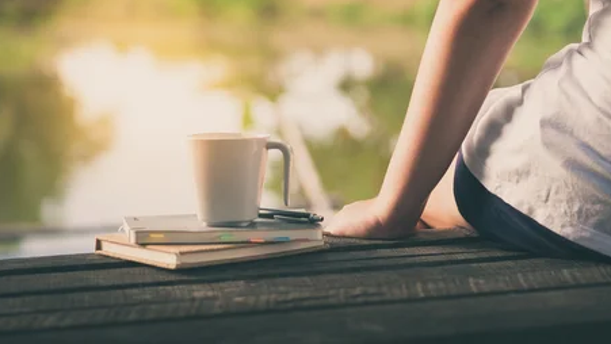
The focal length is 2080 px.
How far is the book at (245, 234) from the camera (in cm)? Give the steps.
Opposite edges: (122, 230), (322, 228)
Actual size across the line of sight ≈ 19.5 cm
Size in pixels = √((322 − 122)² + (230 − 228)²) = 200 px
Distance from the camera = focal length × actual size ÷ size in pixels = 2080 × 19.5 ÷ 200 = 202.8 cm
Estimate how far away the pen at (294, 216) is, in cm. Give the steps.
Opposite edges: (258, 212), (324, 218)
Actual size across the line of sight ≈ 6.7 cm
Size in pixels = √((324 − 258)² + (218 − 212)²) = 66 px
Distance from the camera = focal length × actual size ÷ size in pixels = 2080 × 6.7 ÷ 66 = 211.2 cm
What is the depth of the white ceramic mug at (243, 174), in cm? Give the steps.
Opposite edges: (194, 179), (289, 179)
Actual size across the line of sight ≈ 9.6 cm
Size in pixels = 289 − 194 = 95 px
Distance from the camera = focal length × actual size ÷ size in pixels = 2080 × 9.6 ÷ 95 = 210.2 cm
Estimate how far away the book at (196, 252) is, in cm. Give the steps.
Opposite edges: (94, 242), (323, 247)
Actual size across the line of sight ≈ 22.2 cm
Size in pixels = √((323 − 94)² + (247 − 242)²) = 229 px
Distance from the camera = focal length × actual size ÷ size in pixels = 2080 × 22.2 ÷ 229 = 201.6 cm
